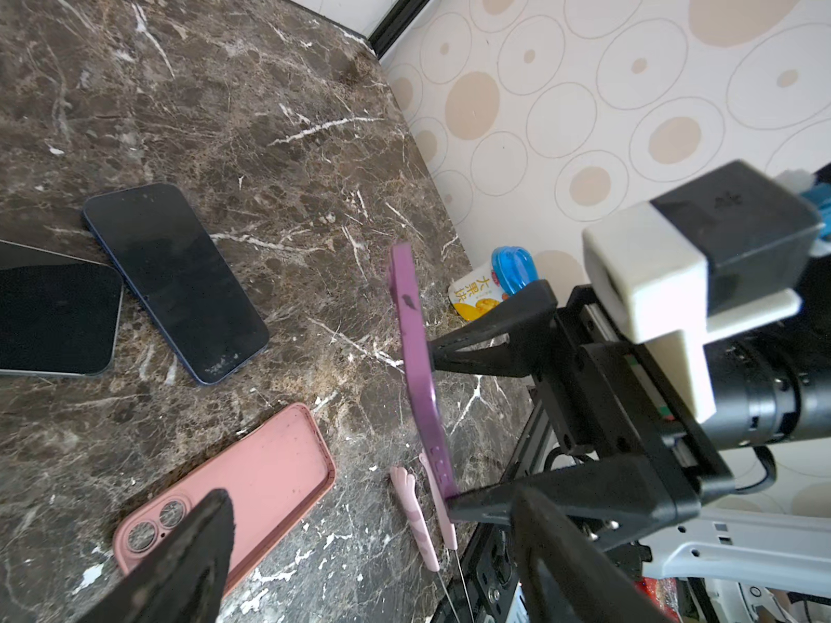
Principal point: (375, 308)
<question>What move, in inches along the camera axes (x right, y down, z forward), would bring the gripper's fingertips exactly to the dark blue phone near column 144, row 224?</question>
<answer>(-6.6, -4.4, 6.4)</answer>
